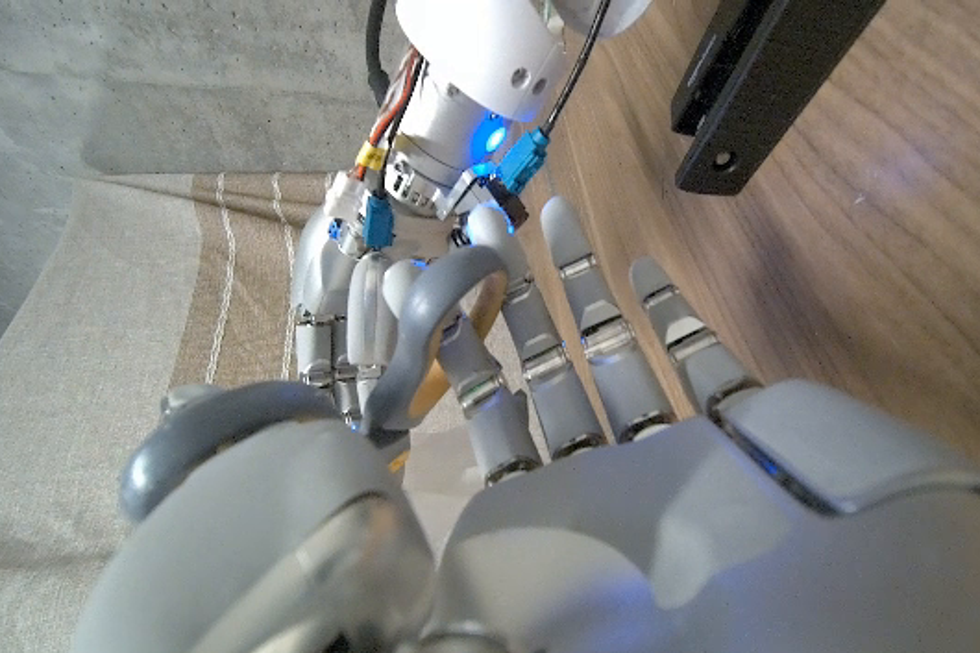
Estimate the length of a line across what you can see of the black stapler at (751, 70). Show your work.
Real span ≈ 5.6 cm
Endpoints: (705, 35), (803, 110)
Span in pixels = √((803 - 705)² + (110 - 35)²) = 123 px
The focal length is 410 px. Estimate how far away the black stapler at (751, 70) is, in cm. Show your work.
Distance = focal length × real span / span in pixels = 410 × 5.6 / 123 = 18.7 cm
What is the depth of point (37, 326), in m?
0.64
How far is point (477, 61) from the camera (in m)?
0.16
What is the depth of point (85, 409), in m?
0.59
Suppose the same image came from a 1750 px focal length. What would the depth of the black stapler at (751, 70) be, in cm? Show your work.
Distance = focal length × real span / span in pixels = 1750 × 5.6 / 123 = 79.7 cm
